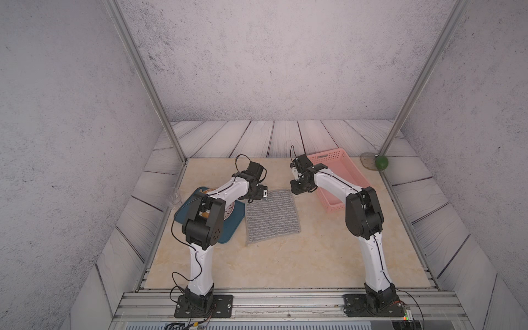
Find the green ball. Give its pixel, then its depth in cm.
(382, 162), 116.4 cm
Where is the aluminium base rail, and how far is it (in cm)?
(435, 307), 75.1 cm
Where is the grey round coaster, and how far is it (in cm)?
(369, 160), 122.9 cm
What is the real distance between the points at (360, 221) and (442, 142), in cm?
55.7
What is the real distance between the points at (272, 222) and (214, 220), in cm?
46.5
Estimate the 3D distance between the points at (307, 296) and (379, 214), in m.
0.421
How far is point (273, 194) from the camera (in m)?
1.057
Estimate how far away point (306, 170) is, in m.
0.781
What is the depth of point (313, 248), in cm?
89.0
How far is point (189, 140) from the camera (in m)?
1.172
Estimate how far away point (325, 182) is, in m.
0.705
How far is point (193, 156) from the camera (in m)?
1.268
